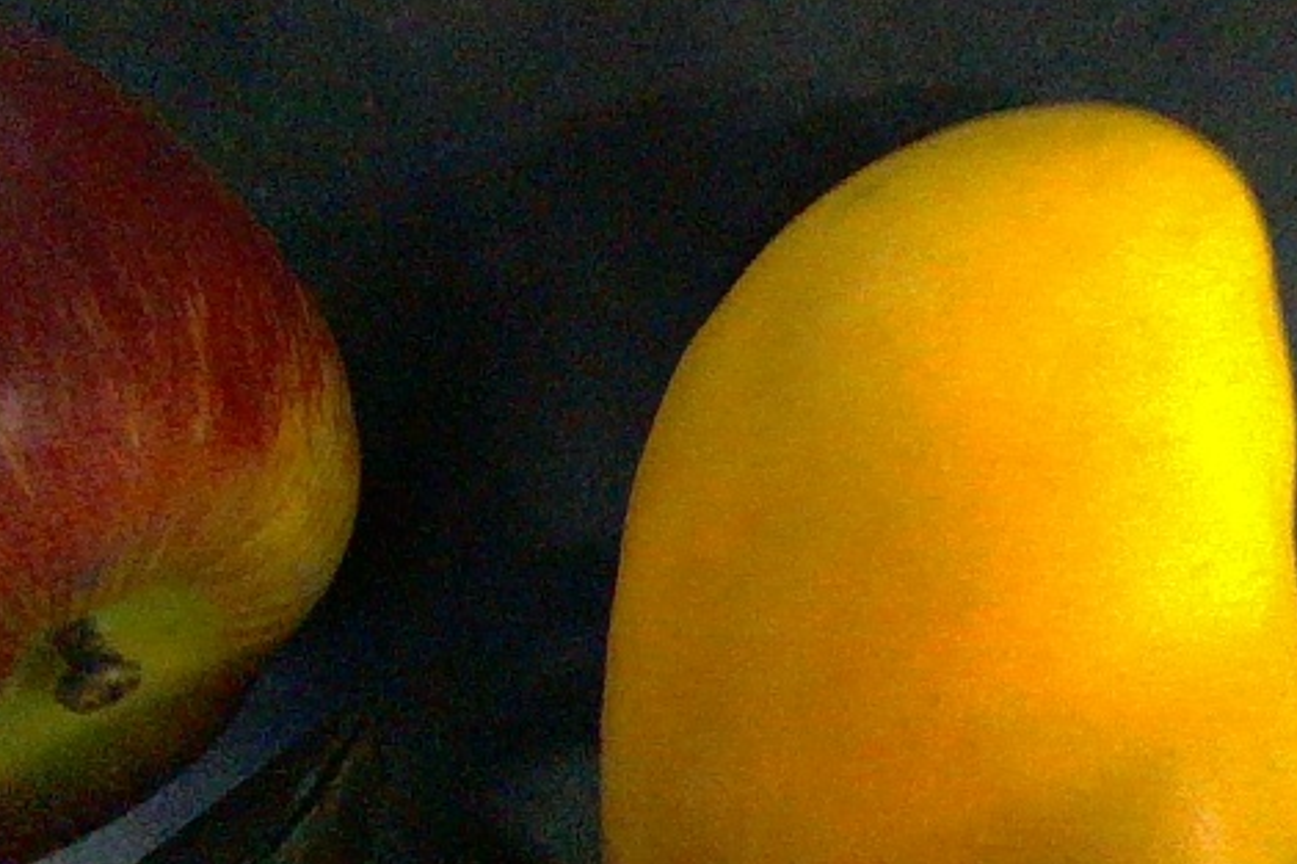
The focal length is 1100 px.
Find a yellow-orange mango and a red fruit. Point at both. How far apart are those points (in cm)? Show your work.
Yellow-orange mango: pixel (981, 636), depth ≈ 7.0 cm
Red fruit: pixel (56, 443), depth ≈ 7.8 cm
Difference in the image plane ≈ 6.5 cm
Depth difference = 7.8 − 7.0 = 0.8 cm
Total distance = √(difference in the image plane² + depth difference²) = √(6.5² + 0.8²) = 6.5 cm
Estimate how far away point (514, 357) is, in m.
0.125
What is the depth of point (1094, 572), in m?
0.071
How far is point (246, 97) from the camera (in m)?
0.132
